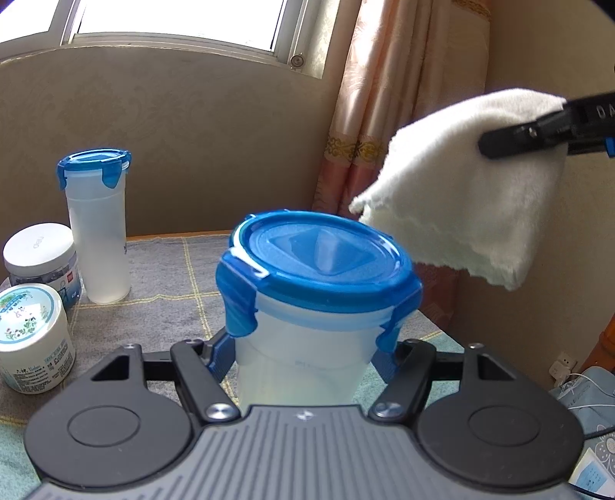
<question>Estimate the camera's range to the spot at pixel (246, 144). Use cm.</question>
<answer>about 66 cm</answer>
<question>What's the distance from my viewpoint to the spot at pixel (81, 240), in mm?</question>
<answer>about 228 mm</answer>
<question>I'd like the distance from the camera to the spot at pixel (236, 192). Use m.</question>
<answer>about 0.71 m</answer>
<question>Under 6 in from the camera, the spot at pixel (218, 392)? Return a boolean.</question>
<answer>true</answer>
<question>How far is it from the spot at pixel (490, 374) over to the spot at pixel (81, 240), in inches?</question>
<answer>about 13 in</answer>
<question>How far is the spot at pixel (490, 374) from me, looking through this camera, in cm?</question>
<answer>about 8 cm</answer>
